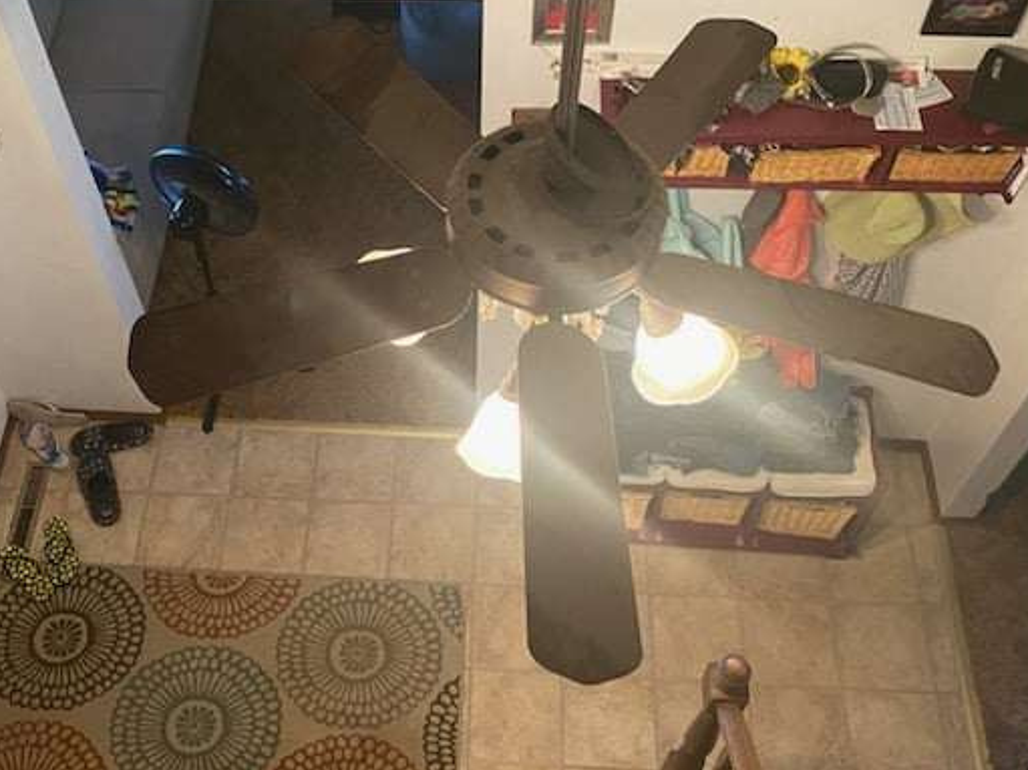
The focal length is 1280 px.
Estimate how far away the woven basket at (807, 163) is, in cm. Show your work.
Opposite edges: (752, 167), (873, 164)
Actual size ≈ 31.0 cm
Size in the image = √((873 - 752)² + (167 - 164)²) = 121 px
Distance from the camera = focal length × actual size / size in the image = 1280 × 31.0 / 121 = 327.9 cm
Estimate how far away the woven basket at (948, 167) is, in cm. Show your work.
Opposite edges: (891, 167), (1017, 167)
Actual size ≈ 31.9 cm
Size in the image = 1017 - 891 = 126 px
Distance from the camera = focal length × actual size / size in the image = 1280 × 31.9 / 126 = 324.1 cm
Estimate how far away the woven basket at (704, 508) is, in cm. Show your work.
Opposite edges: (656, 505), (748, 511)
Actual size ≈ 31.4 cm
Size in the image = √((748 - 656)² + (511 - 505)²) = 92 px
Distance from the camera = focal length × actual size / size in the image = 1280 × 31.4 / 92 = 436.9 cm
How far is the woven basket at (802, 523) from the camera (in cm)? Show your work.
Opposite edges: (758, 518), (854, 522)
Actual size ≈ 32.8 cm
Size in the image = √((854 - 758)² + (522 - 518)²) = 96 px
Distance from the camera = focal length × actual size / size in the image = 1280 × 32.8 / 96 = 437.3 cm
